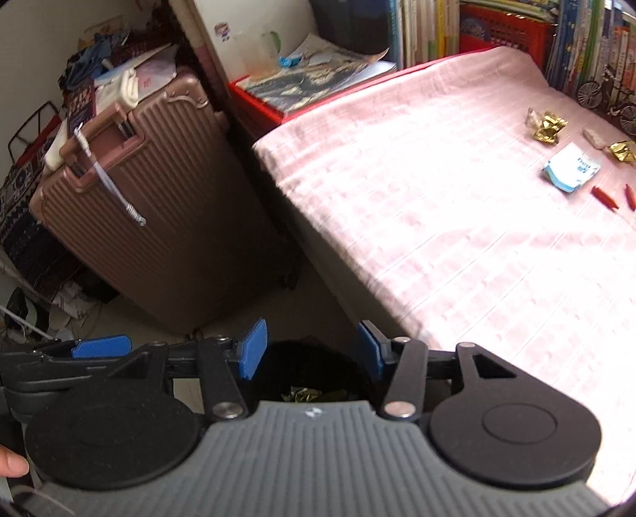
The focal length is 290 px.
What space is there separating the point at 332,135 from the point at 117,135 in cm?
43.8

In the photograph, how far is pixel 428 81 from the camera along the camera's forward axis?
387 mm

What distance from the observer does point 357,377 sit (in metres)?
0.49

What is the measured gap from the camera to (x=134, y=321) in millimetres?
1141

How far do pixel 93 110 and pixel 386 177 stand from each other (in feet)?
1.89

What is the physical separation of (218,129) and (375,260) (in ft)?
1.55

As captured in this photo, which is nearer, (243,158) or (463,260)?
(463,260)

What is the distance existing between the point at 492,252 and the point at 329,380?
1.435ft

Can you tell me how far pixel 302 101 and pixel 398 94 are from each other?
14.2 centimetres

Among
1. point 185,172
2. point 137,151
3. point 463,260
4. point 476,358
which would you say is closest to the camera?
point 476,358

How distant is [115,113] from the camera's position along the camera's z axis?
0.43 metres

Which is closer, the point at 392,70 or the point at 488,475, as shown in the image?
the point at 488,475

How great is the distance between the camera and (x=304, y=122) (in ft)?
1.16

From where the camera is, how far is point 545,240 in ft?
0.76

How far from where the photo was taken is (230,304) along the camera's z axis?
3.184ft

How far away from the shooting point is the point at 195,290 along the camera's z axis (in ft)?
2.76

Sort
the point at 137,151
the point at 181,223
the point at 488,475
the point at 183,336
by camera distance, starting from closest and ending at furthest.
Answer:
the point at 488,475 < the point at 137,151 < the point at 181,223 < the point at 183,336

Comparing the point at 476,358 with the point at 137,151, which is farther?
the point at 137,151

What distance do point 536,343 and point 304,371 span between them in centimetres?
46.9

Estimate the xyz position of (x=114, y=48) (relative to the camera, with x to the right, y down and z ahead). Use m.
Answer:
(-0.603, -0.616, 0.578)

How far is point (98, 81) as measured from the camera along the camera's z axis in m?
0.46

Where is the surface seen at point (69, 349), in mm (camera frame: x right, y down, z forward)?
(-190, 75, 162)

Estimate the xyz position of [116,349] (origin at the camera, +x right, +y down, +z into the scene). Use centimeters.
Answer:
(-17.1, 8.3, 20.5)
